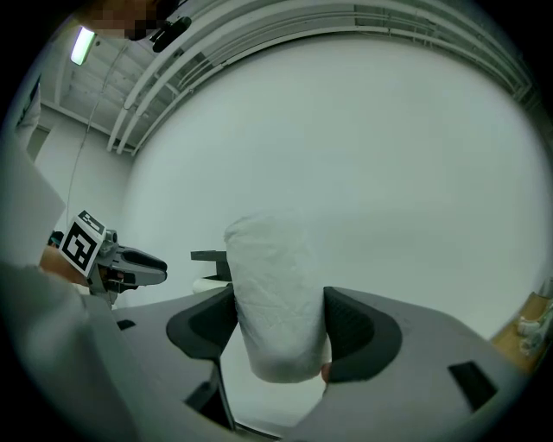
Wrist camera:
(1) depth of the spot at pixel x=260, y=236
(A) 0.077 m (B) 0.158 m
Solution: (A) 0.077 m
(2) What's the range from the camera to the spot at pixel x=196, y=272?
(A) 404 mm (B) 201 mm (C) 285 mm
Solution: (A) 404 mm
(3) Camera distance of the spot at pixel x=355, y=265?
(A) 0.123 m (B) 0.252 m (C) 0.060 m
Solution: (B) 0.252 m
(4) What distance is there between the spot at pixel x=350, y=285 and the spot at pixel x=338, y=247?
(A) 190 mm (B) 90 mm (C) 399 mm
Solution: (B) 90 mm
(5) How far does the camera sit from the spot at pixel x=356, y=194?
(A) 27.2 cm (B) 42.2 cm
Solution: (A) 27.2 cm
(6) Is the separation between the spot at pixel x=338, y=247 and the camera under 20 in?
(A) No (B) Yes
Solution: (B) Yes
